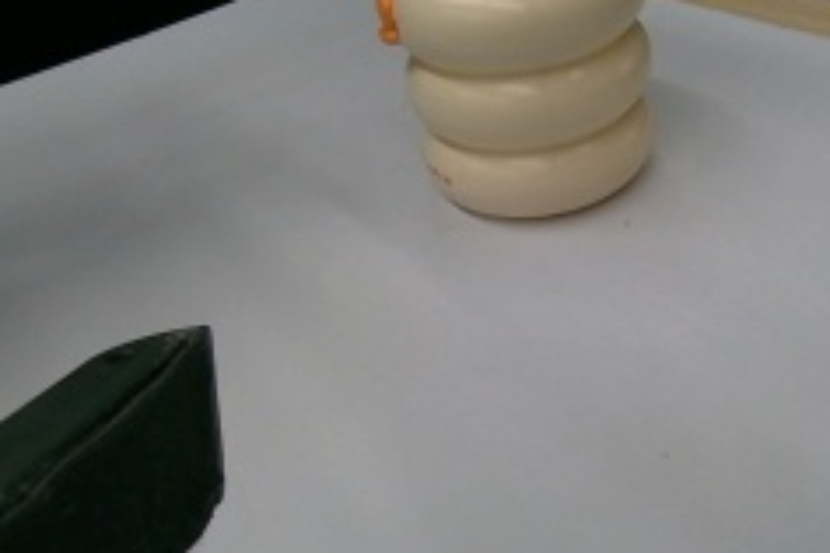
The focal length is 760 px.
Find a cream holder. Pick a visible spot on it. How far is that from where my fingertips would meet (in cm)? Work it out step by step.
Where the fingertips would meet: pixel (574, 338), depth ≈ 11.2 cm
Cream holder: pixel (527, 43), depth ≈ 27.0 cm
Forward = object depth − fingertip depth = 27.0 − 11.2 = 15.8 cm
Right of the fingertips ≈ -0.4 cm
Down from the fingertips ≈ -9.5 cm
Straight-line distance = √(forward² + right² + down²) = √(15.8² + (-0.4)² + (-9.5)²) = 18.4 cm
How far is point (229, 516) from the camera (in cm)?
23.3
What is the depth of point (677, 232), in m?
0.30
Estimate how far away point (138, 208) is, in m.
0.38
